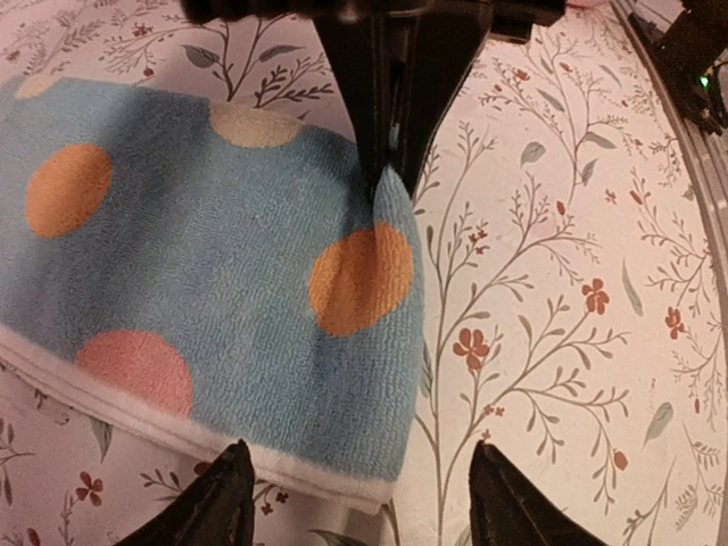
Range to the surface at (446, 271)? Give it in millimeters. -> About 153 millimeters.
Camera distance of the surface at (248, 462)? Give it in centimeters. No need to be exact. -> About 9 centimeters.
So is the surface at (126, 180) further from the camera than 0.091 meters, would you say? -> yes
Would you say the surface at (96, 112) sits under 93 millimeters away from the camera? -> no
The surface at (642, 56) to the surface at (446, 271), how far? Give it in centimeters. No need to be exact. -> They're about 37 centimeters apart.
